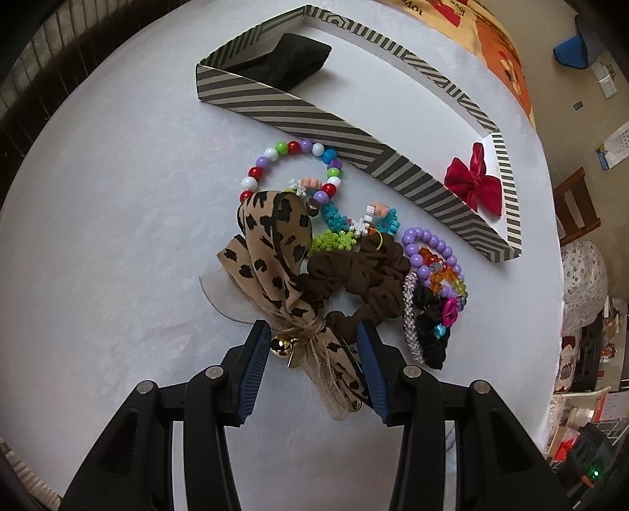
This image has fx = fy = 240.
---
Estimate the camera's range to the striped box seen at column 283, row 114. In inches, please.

As far as I can tell, the striped box seen at column 283, row 114 is 5.6 inches from the camera.

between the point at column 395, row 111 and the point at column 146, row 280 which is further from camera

Of the point at column 395, row 111 and the point at column 146, row 280, the camera is farther from the point at column 395, row 111.

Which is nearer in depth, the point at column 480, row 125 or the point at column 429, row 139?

Looking at the point at column 480, row 125 and the point at column 429, row 139, the camera sits closer to the point at column 429, row 139.

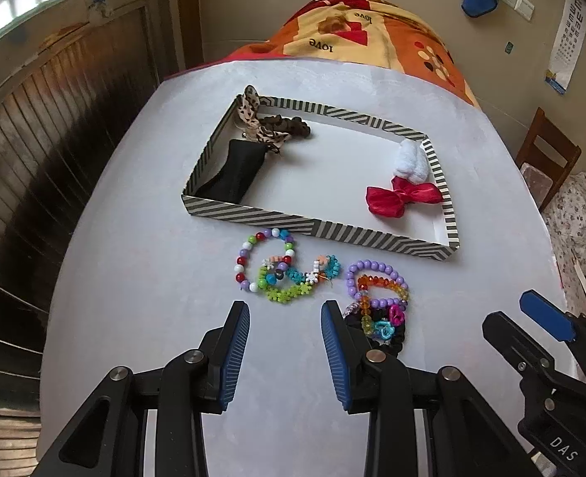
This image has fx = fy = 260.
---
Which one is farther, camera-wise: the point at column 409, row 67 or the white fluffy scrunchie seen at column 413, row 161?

Between the point at column 409, row 67 and the white fluffy scrunchie seen at column 413, row 161, the greater distance from the camera belongs to the point at column 409, row 67.

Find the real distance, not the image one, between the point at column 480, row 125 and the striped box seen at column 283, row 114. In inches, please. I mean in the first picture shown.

The distance from the point at column 480, row 125 to the striped box seen at column 283, row 114 is 12.6 inches.

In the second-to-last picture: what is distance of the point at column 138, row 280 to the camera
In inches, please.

The range from the camera to the point at column 138, row 280 is 4.4 inches.

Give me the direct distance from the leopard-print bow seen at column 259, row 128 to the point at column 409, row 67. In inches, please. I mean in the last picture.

distance from the leopard-print bow seen at column 259, row 128 to the point at column 409, row 67 is roughly 15.7 inches

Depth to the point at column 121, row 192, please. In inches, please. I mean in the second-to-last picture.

The point at column 121, row 192 lies at roughly 4.5 inches from the camera.

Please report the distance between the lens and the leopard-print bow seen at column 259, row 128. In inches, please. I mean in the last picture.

Measured from the camera, the leopard-print bow seen at column 259, row 128 is 13.4 inches away.

